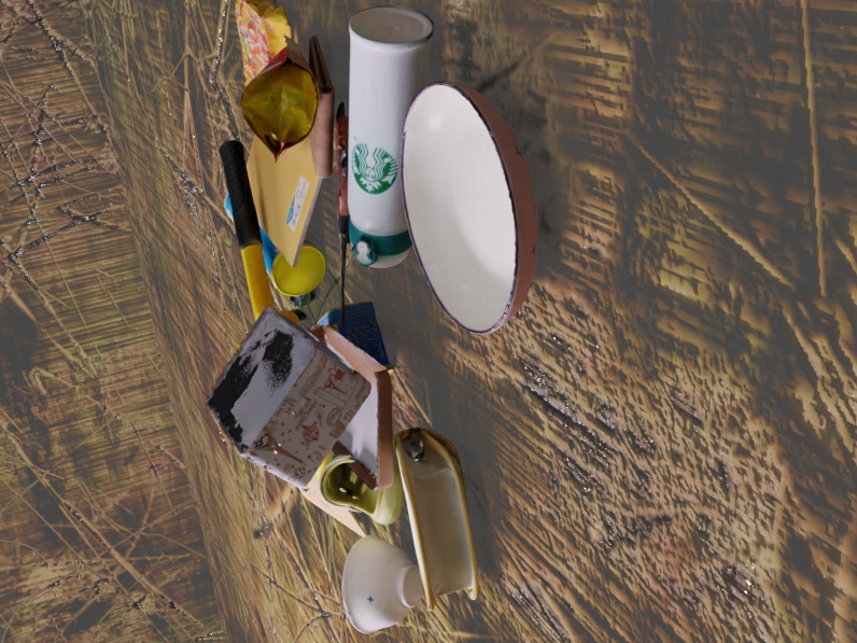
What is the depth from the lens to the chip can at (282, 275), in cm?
128.3
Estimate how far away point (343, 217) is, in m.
0.98
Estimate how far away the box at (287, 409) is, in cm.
102.9
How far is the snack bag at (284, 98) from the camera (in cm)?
101.6
